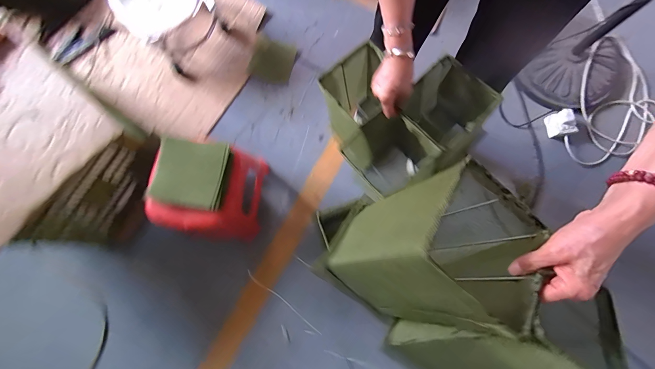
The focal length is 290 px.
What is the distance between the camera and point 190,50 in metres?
1.187

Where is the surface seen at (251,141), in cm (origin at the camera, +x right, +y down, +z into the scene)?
(-29.4, -16.8, 112.7)

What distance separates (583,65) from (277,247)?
1376 millimetres

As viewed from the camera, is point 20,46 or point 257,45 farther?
point 257,45

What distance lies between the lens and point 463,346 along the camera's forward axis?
386mm

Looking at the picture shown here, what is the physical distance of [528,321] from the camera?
0.296 m

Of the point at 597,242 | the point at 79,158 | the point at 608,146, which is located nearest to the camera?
the point at 597,242

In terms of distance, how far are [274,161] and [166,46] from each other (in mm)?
625

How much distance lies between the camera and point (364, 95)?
0.813m

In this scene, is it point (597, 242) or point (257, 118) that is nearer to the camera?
point (597, 242)

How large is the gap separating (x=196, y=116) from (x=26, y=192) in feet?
1.824

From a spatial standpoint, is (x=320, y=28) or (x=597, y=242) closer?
(x=597, y=242)

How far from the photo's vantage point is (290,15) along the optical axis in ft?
4.037

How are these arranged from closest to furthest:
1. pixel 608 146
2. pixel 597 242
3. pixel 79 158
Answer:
pixel 597 242, pixel 79 158, pixel 608 146

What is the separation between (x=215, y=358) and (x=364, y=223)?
901 mm

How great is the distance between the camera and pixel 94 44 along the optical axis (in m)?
1.195

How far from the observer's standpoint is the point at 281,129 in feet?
3.773

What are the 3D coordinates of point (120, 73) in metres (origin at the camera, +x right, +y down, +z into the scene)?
(-0.835, -0.446, 1.177)

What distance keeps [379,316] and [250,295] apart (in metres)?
0.697

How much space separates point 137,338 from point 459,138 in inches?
45.19

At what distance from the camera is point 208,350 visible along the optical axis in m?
1.027

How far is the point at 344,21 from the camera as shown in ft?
3.947

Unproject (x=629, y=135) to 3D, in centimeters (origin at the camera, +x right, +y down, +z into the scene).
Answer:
(118.7, -19.4, 114.4)
